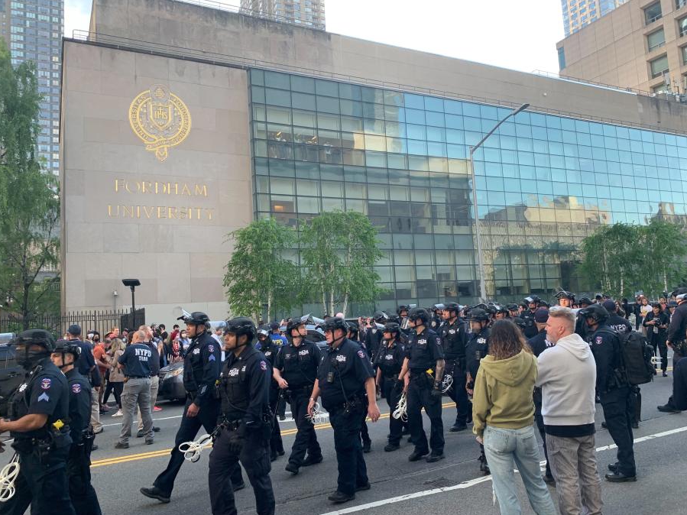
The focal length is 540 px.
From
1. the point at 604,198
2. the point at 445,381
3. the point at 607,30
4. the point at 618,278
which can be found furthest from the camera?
the point at 607,30

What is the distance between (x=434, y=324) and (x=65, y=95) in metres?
27.2

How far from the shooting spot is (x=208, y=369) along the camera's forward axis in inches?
249

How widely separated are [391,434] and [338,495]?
8.29 feet

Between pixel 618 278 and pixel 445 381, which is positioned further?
pixel 618 278

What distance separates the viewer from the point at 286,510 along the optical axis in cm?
565

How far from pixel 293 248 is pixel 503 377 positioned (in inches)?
1143

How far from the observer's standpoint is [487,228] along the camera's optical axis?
136ft

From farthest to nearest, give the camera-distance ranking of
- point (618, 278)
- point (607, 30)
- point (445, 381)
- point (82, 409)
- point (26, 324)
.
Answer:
1. point (607, 30)
2. point (618, 278)
3. point (26, 324)
4. point (445, 381)
5. point (82, 409)

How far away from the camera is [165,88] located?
32.9 m

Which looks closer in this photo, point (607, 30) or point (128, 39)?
point (128, 39)

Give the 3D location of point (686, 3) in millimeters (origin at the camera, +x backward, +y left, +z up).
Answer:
(-68746, -42900, 31770)

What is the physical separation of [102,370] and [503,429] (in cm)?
1081

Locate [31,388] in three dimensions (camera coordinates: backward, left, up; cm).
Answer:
(-436, 252, -106)

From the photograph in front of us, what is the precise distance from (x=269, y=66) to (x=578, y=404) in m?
37.6

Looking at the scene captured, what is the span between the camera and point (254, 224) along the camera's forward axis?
94.8ft

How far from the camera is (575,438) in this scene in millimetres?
4412

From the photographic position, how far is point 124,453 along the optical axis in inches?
336

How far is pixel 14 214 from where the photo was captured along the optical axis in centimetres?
2744

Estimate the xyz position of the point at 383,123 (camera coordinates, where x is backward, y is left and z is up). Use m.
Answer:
(-38.69, -2.82, 9.51)

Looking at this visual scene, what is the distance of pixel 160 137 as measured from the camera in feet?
106

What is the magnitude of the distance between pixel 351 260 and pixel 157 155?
13120 mm

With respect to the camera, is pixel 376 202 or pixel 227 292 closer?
pixel 227 292
